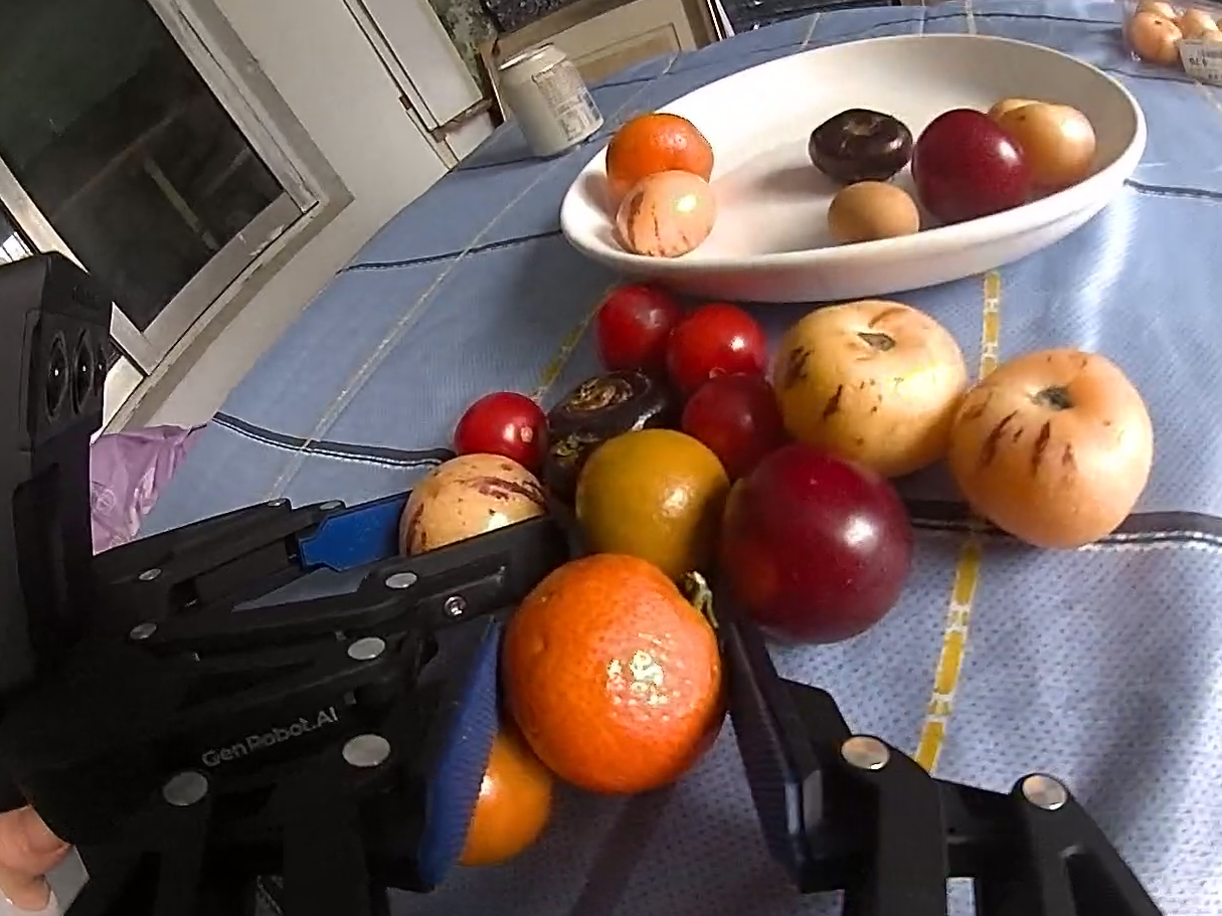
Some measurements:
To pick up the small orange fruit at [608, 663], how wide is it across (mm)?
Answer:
About 38 mm
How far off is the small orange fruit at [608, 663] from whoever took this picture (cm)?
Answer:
About 9.7 cm
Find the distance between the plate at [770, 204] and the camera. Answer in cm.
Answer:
About 23.8 cm
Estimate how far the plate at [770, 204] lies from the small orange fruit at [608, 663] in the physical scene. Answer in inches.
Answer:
About 8.5 in
